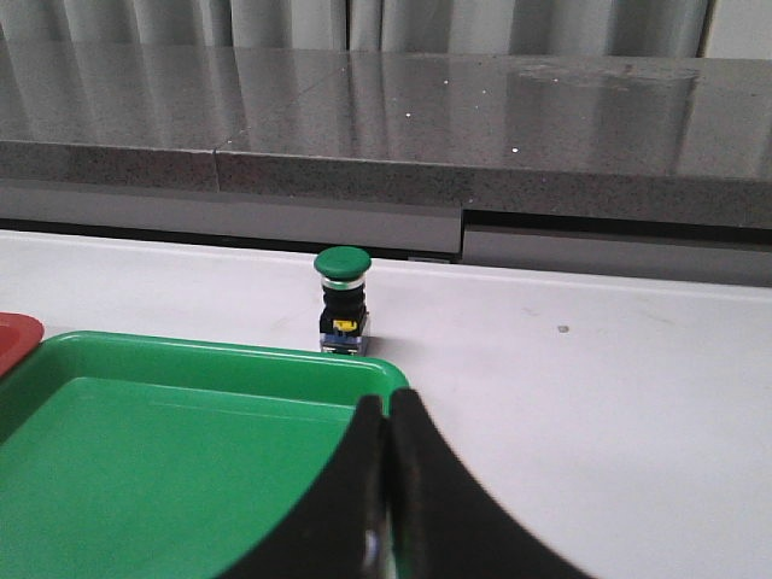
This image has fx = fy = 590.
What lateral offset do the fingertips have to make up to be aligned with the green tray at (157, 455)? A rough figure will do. 134 millimeters left
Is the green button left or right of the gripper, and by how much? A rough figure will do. 30 millimeters left
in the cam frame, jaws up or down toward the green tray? Down
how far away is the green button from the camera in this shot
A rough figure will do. 393 millimeters
